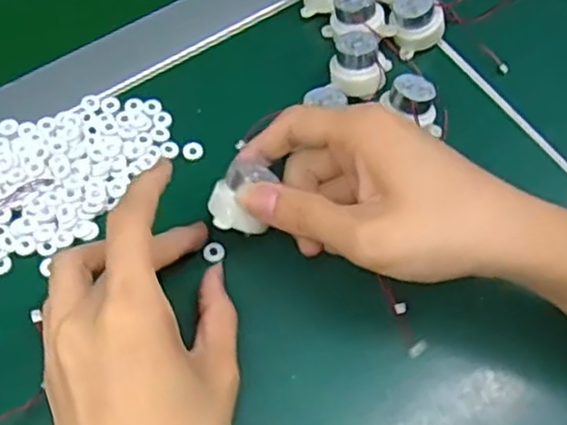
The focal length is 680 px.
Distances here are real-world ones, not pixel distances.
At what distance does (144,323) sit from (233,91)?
0.185m

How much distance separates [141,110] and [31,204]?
8.1cm

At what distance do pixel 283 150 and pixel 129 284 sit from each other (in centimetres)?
11.3

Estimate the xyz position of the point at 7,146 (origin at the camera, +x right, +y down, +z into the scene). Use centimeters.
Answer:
(-14.8, -3.5, 37.3)

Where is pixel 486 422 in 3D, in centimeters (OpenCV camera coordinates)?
(9.6, 10.0, 31.7)

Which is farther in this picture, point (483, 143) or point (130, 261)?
point (483, 143)

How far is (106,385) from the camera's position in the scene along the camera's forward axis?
0.254 metres

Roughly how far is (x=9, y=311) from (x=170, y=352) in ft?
0.400

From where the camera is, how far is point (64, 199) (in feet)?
1.163

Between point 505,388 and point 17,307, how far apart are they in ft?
0.800

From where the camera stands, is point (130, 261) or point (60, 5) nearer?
point (130, 261)

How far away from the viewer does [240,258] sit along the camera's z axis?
34.8 cm

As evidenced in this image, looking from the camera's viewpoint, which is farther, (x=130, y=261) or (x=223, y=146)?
(x=223, y=146)

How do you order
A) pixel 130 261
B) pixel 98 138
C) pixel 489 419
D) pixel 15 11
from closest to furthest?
pixel 130 261
pixel 489 419
pixel 98 138
pixel 15 11

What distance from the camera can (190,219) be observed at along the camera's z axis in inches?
13.57

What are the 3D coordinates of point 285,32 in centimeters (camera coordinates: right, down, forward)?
(0.2, -10.9, 42.2)

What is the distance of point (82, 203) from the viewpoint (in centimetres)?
35.5

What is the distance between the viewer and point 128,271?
0.858ft

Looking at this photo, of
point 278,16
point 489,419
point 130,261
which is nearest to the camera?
point 130,261

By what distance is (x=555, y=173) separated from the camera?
387 mm

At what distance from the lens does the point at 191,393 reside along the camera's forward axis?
0.266 metres

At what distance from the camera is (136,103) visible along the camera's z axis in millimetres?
391

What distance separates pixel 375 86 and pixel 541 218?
13.5 cm
